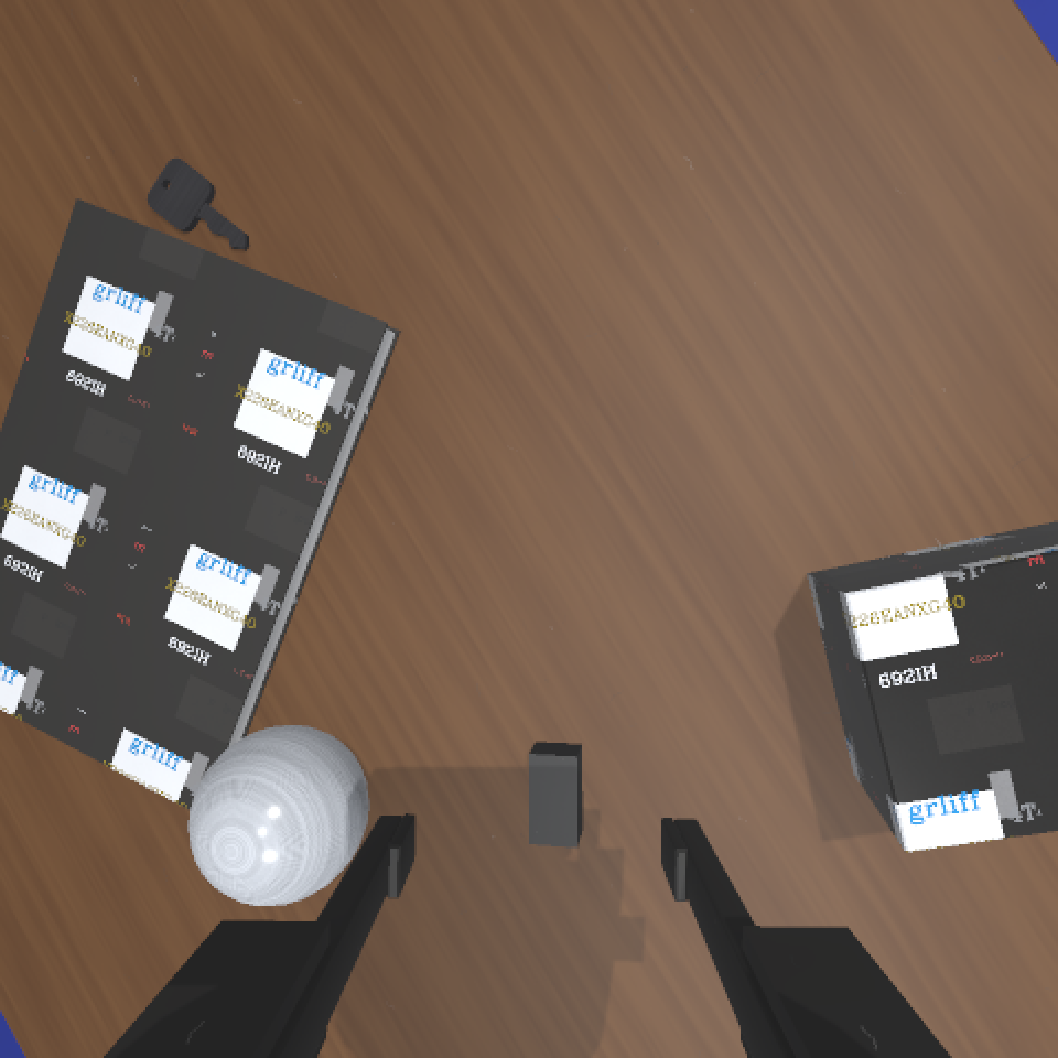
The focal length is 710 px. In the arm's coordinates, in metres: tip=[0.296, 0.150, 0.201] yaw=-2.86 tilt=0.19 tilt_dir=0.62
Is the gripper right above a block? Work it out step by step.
Block: pixel (556, 794)
Going straight down, the gripper lands at: (605, 673)
Gap right in the image ≈ -0.017 m
Gap up in the image ≈ -0.046 m
Image right, in the arm's axes = (cos(yaw), sin(yaw)) = (cos(-2.86), sin(-2.86)) = (-0.961, -0.278)
Image up, in the arm's axes = (-sin(yaw), cos(yaw)) = (0.278, -0.961)
Move = gap right * image right + gap up * image up = -0.017 * (-0.961, -0.278) + (-0.046) * (0.278, -0.961) = (0.004, 0.049) m
Goal = tip + move = (0.296, 0.150) + (0.004, 0.049) = (0.300, 0.199) m
Distance to move = sqrt(0.004^2 + 0.049^2) = 0.049 m
Lined up (within 0.02 m)? 0.049 >= 0.02, so no
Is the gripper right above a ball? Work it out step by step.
Ball: pixel (278, 816)
Going straight down, the gripper lands at: (605, 673)
Gap right in the image ≈ -0.110 m
Gap up in the image ≈ -0.043 m
Image right, in the arm's axes = (cos(yaw), sin(yaw)) = (cos(-2.86), sin(-2.86)) = (-0.961, -0.278)
Image up, in the arm's axes = (-sin(yaw), cos(yaw)) = (0.278, -0.961)
Move = gap right * image right + gap up * image up = -0.110 * (-0.961, -0.278) + (-0.043) * (0.278, -0.961) = (0.094, 0.072) m
Goal = tip + move = (0.296, 0.150) + (0.094, 0.072) = (0.390, 0.222) m
Distance to move = sqrt(0.094^2 + 0.072^2) = 0.118 m
Lined up (within 0.02 m)? 0.118 >= 0.02, so no
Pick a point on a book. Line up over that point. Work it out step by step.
Book: pixel (155, 499)
Going straight down, the gripper lands at: (605, 673)
Gap right in the image ≈ -0.197 m
Gap up in the image ≈ 0.070 m
Image right, in the arm's axes = (cos(yaw), sin(yaw)) = (cos(-2.86), sin(-2.86)) = (-0.961, -0.278)
Image up, in the arm's axes = (-sin(yaw), cos(yaw)) = (0.278, -0.961)
Move = gap right * image right + gap up * image up = -0.197 * (-0.961, -0.278) + 0.070 * (0.278, -0.961) = (0.209, -0.013) m
Goal = tip + move = (0.296, 0.150) + (0.209, -0.013) = (0.505, 0.137) m
Distance to move = sqrt(0.209^2 + (-0.013)^2) = 0.209 m
Already lined up (within 0.02 m)? 0.209 >= 0.02, so no
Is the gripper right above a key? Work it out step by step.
Key: pixel (190, 203)
Going straight down, the gripper lands at: (605, 673)
Gap right in the image ≈ -0.188 m
Gap up in the image ≈ 0.200 m
Image right, in the arm's axes = (cos(yaw), sin(yaw)) = (cos(-2.86), sin(-2.86)) = (-0.961, -0.278)
Image up, in the arm's axes = (-sin(yaw), cos(yaw)) = (0.278, -0.961)
Move = gap right * image right + gap up * image up = -0.188 * (-0.961, -0.278) + 0.200 * (0.278, -0.961) = (0.236, -0.140) m
Goal = tip + move = (0.296, 0.150) + (0.236, -0.140) = (0.532, 0.010) m
Distance to move = sqrt(0.236^2 + (-0.140)^2) = 0.274 m
Lined up (within 0.02 m)? 0.274 >= 0.02, so no
